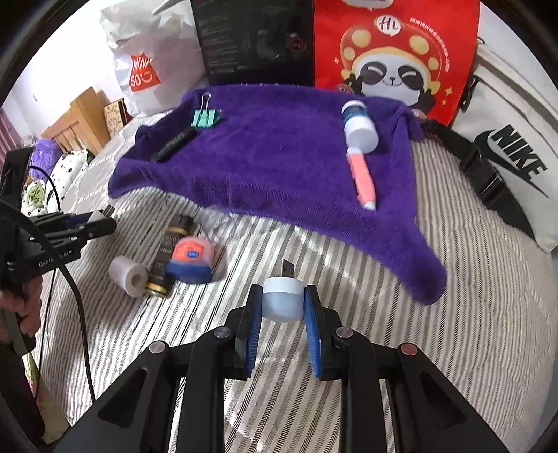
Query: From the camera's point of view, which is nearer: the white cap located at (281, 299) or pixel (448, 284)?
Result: the white cap located at (281, 299)
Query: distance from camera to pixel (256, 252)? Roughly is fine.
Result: about 17 centimeters
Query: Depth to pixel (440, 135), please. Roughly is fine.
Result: about 23 centimeters
